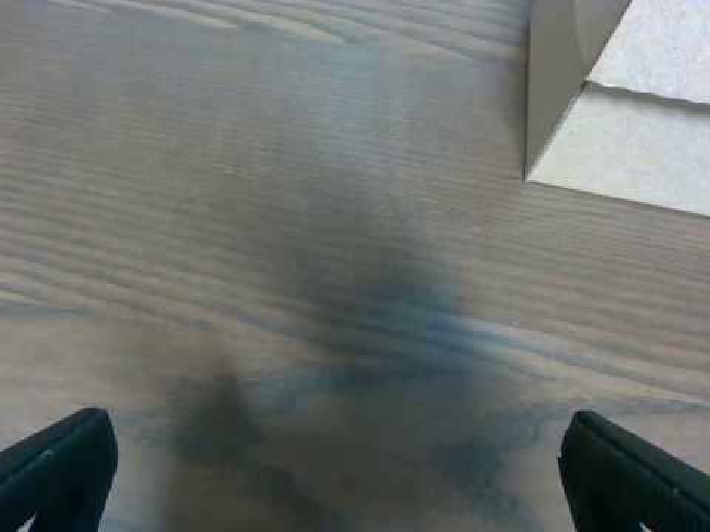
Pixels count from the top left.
(1) How far back from the lens is the spot at (329, 170)?
Solution: 22.7 centimeters
(2) Guess how far the spot at (247, 114) is from the lens.
Solution: 24.0 centimeters
(3) Out of the spot at (673, 213) and the spot at (602, 325), which one is the farther away?
Solution: the spot at (673, 213)
(4) Range to the spot at (77, 191)?
Solution: 21.0 centimeters
